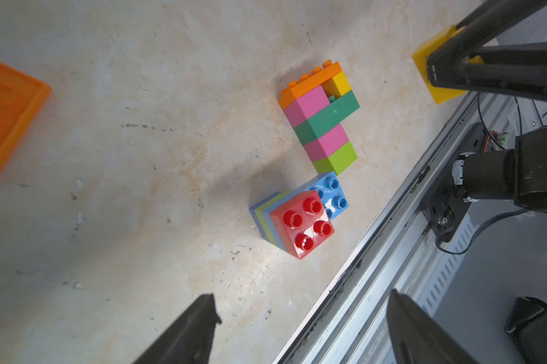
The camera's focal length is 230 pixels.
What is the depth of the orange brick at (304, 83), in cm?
21.7
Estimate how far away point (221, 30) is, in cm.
20.5
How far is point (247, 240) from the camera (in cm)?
20.4
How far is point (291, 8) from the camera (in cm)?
23.8
